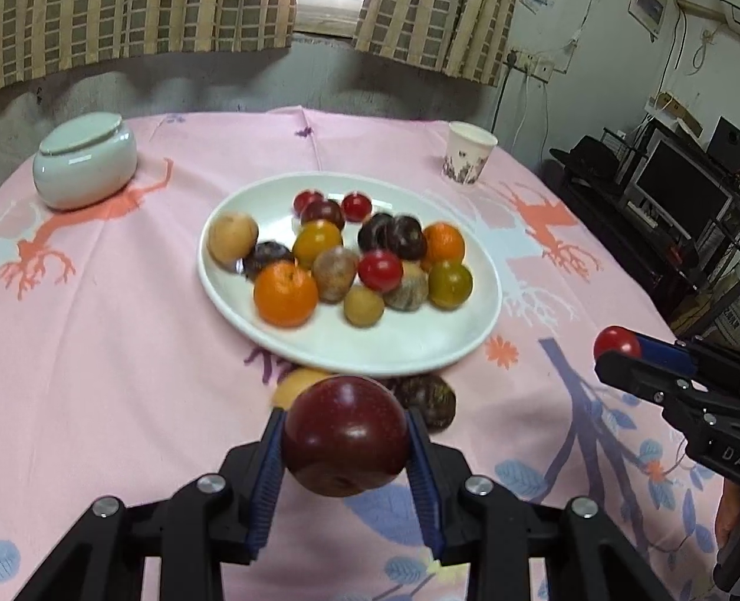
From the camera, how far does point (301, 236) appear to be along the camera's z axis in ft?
0.94

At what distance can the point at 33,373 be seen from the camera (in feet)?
0.56

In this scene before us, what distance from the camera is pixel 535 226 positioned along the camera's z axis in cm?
46.2

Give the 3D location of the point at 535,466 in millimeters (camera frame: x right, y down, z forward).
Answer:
(123, 118, 224)

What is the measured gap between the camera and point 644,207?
1.27 m

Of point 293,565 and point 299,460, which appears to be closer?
point 299,460

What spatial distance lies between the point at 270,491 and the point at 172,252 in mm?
263

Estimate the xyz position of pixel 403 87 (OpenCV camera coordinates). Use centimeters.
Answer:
(11.5, -67.7, 100.8)

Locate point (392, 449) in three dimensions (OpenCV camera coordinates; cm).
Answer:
(0.7, 4.2, 9.7)

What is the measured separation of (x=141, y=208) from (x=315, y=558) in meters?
0.35

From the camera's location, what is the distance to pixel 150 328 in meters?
0.23

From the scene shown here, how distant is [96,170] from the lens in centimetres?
29.0

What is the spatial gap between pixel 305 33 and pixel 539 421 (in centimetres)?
105.3

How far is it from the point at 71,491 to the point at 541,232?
1.829 feet

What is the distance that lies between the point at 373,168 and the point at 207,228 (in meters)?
0.27

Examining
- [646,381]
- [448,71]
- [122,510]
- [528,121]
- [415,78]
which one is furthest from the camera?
[528,121]

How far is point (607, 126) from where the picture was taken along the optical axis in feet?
4.01

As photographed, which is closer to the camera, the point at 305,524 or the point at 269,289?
the point at 305,524

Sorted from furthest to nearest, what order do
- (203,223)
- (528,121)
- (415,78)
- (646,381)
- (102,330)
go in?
(528,121), (415,78), (203,223), (102,330), (646,381)

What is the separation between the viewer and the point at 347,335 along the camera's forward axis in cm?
26.2

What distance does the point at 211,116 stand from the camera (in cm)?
51.4

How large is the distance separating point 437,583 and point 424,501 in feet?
0.44

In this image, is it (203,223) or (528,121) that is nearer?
(203,223)
